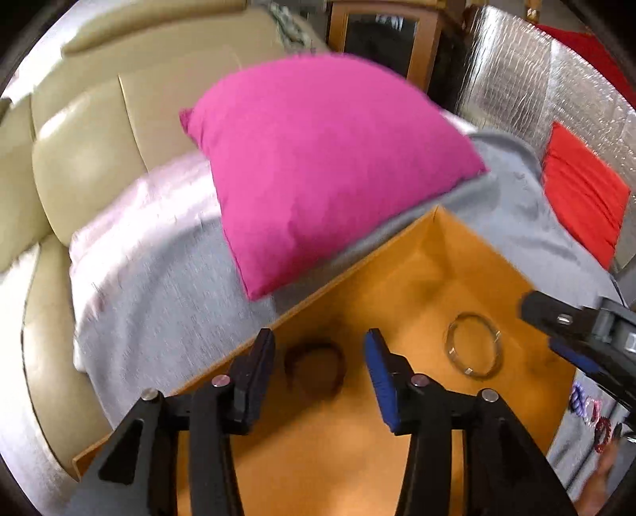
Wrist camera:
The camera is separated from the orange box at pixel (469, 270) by 200 millimeters.
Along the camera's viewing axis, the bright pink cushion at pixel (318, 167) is 195 millimeters out.
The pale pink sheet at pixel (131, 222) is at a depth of 273 millimeters.
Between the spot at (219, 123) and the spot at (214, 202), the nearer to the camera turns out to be the spot at (219, 123).
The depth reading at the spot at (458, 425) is 60 millimeters.
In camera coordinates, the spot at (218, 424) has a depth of 54 millimeters.
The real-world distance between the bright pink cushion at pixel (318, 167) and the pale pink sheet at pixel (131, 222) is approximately 283 millimeters.
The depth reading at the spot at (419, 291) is 212 millimeters.
